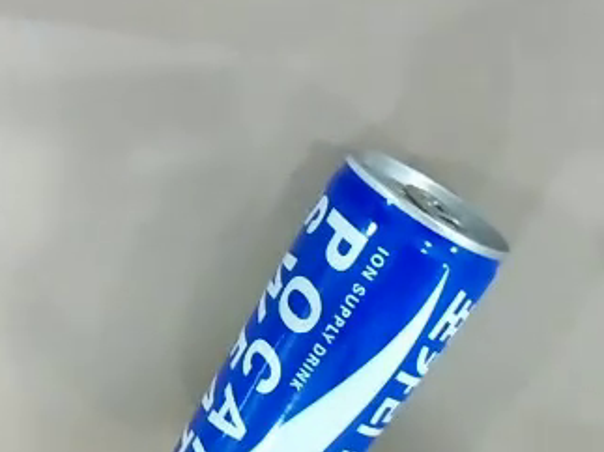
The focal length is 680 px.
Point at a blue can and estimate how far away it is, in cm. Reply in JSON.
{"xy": [391, 260], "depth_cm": 15.9}
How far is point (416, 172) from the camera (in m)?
0.198
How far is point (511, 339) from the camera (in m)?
0.209
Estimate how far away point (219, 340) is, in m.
0.238
